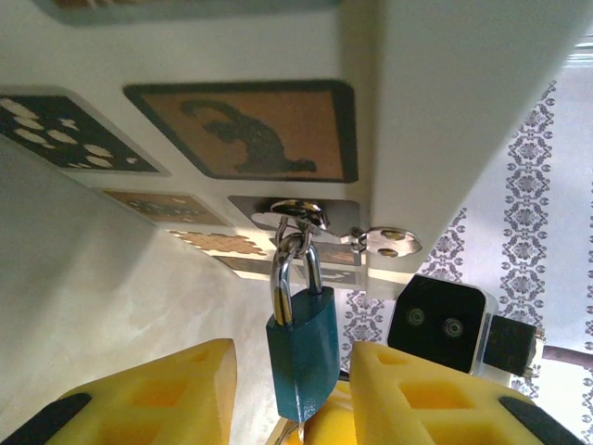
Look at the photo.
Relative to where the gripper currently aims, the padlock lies 0.002 m to the right and 0.012 m up.
